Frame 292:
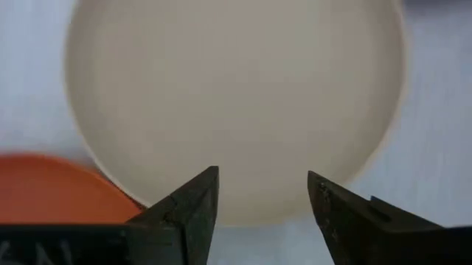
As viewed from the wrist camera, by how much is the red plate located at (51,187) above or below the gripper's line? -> Down 4.5 cm
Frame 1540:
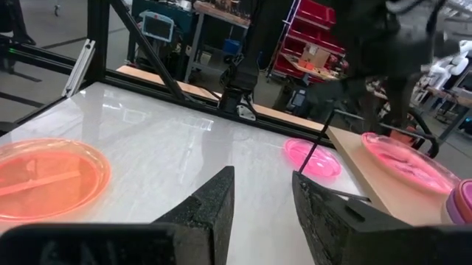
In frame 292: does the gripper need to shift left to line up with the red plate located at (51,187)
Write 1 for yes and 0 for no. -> 1
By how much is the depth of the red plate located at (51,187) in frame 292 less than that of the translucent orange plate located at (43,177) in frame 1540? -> 14.3 cm
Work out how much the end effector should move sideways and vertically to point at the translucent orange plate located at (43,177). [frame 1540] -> Left 27.5 cm, then down 11.3 cm
